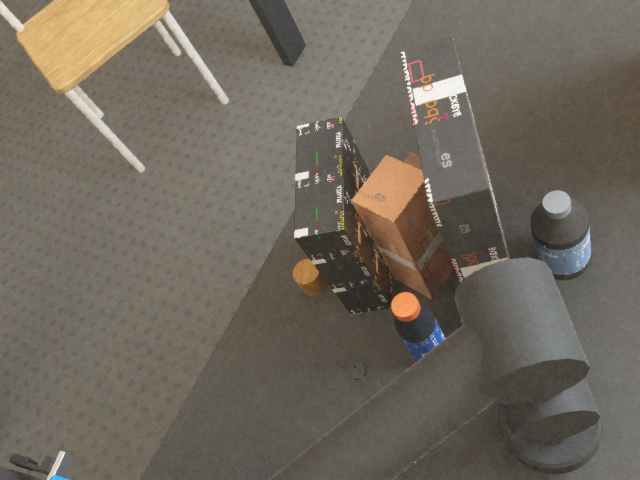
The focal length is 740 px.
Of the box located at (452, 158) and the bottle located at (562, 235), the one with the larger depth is the bottle.
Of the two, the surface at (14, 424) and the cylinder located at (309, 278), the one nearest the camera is the cylinder located at (309, 278).
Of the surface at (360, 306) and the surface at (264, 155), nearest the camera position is the surface at (360, 306).
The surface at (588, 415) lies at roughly 0.68m from the camera.
